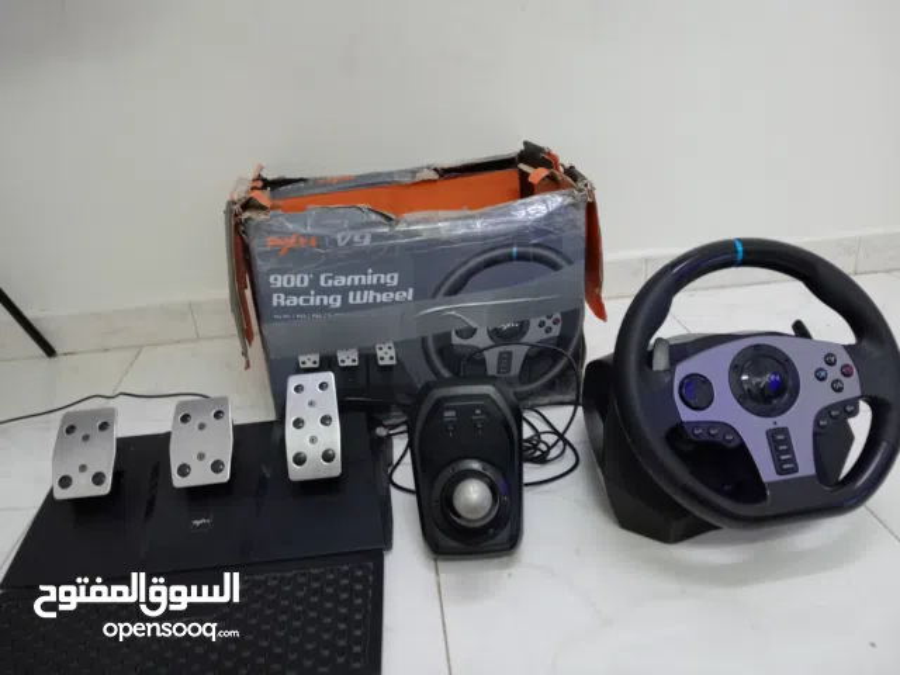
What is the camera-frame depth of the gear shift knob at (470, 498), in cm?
72.0
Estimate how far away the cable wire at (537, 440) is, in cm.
92.8
